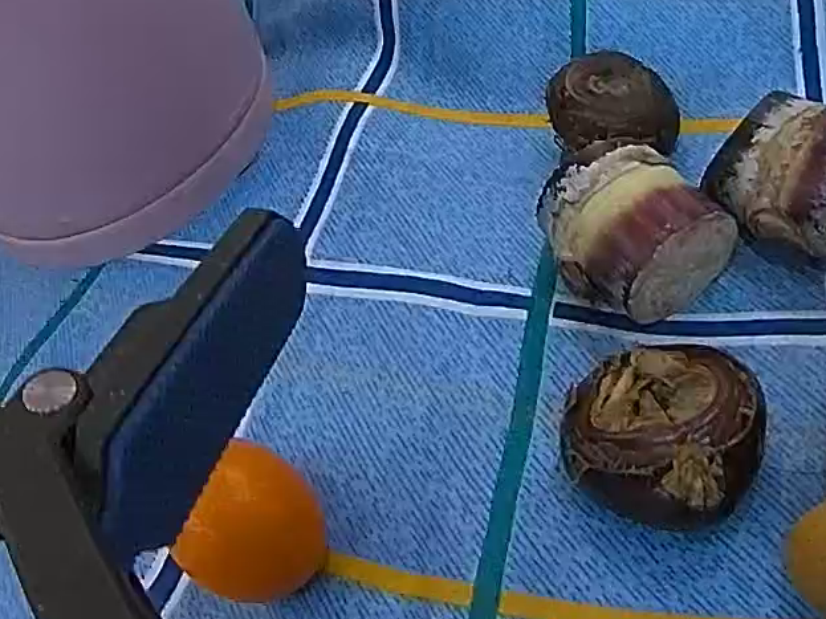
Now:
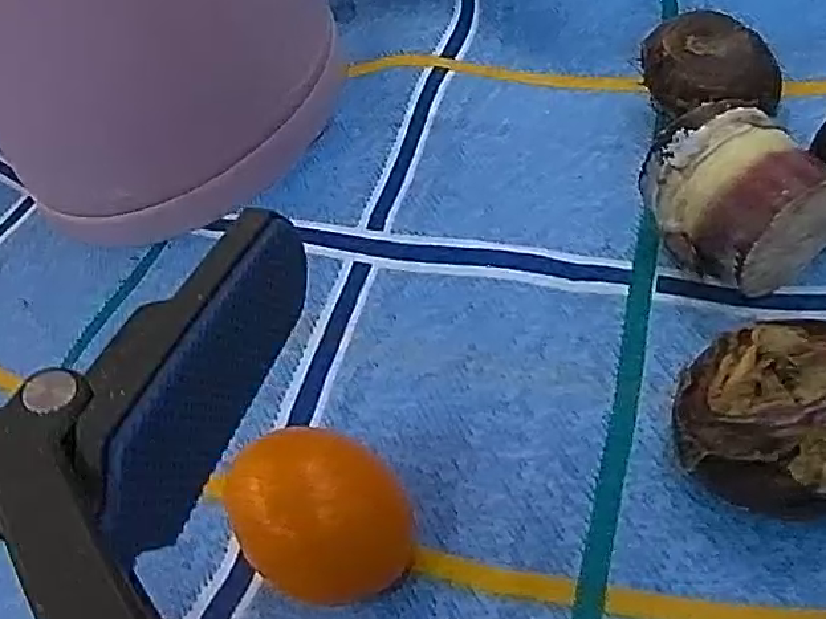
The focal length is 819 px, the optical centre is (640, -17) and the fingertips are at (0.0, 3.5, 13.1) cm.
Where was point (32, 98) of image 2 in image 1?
out of view
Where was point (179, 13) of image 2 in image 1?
[116, 49]
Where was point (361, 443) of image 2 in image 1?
[280, 454]
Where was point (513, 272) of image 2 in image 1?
[423, 297]
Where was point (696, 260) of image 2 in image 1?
[588, 288]
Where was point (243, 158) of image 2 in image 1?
[178, 185]
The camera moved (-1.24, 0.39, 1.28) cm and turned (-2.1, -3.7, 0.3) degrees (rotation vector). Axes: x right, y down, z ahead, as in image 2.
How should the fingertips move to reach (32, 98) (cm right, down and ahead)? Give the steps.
Match in image 1: out of view, so can't triangulate
Estimated depth: about 18.8 cm
Right of the camera: about -17.7 cm
Down from the camera: about 3.4 cm
From the fingertips = (right, down, depth) - fingertips = (-17.7, 3.4, 18.8) - (0.0, 3.5, 13.1) = (-17.7, -0.1, 5.7) cm
Between the fingers? no
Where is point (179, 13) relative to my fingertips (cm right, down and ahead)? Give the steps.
Match in image 1: (116, 49)
Lens distortion: too large to triangulate
Estimated depth: about 20.6 cm
Right of the camera: about -13.1 cm
Down from the camera: about 0.9 cm
From the fingertips = (right, down, depth) - fingertips = (-13.1, 0.9, 20.6) - (0.0, 3.5, 13.1) = (-13.1, -2.6, 7.5) cm
Between the fingers? no
